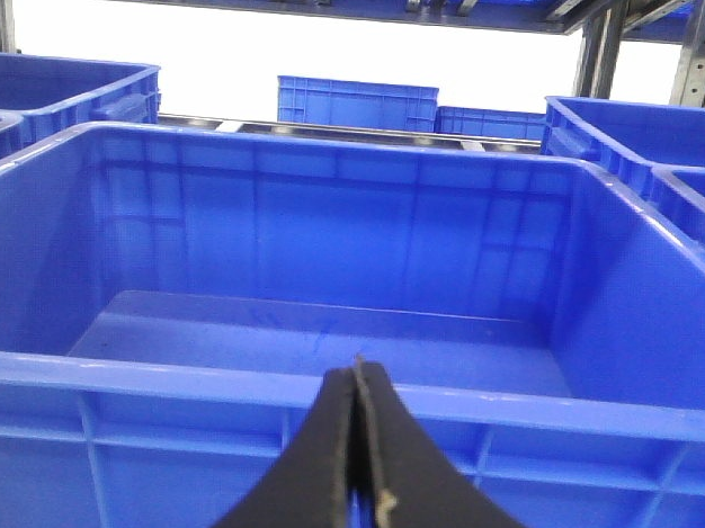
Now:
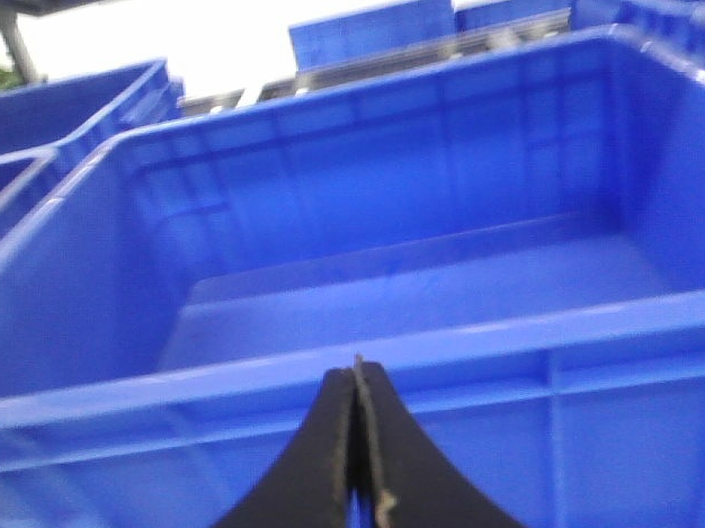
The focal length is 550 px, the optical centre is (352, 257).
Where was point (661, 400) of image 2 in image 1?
[574, 505]
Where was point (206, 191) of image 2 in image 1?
[164, 202]
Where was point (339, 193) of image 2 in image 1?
[297, 240]
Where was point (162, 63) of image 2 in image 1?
[155, 71]
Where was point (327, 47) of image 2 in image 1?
[312, 110]
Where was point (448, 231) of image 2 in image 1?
[390, 305]
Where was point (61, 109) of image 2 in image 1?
[34, 85]
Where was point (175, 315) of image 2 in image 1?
[91, 318]
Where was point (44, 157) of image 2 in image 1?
[11, 121]
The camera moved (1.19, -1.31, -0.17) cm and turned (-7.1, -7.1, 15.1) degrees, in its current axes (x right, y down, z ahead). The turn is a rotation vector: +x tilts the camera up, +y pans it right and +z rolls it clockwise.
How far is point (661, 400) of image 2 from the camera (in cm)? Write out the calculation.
Same point in image 1: (574, 505)
Lens distortion: small
Without the rotation = (574, 505) rotated by (7.1, 7.1, -15.1) degrees = (697, 365)
Disparity in x = 697 - 661 = 36 px
Pixels from centre = 697 - 352 = 345 px
Depth = (focal length · move right - pixels from centre · move ahead) / disparity = (550 · 1.19 - 345 · (-0.17)) / 36 = (654.5 - (-58.65)) / 36 = 713.15 / 36 = 19.8 cm
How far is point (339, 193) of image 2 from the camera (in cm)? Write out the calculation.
Same point in image 1: (297, 240)
Lens distortion: small
Without the rotation = (297, 240) rotated by (7.1, 7.1, -15.1) degrees = (353, 178)
Disparity in y = 178 - 193 = -15 px
Pixels from centre = 178 - 257 = -79 px
Depth = (focal length · move down - pixels from centre · move ahead) / disparity = (550 · (-1.31) - (-79) · (-0.17)) / (-15) = (-720.5 - 13.43) / (-15) = -733.93 / (-15) = 48.9 cm
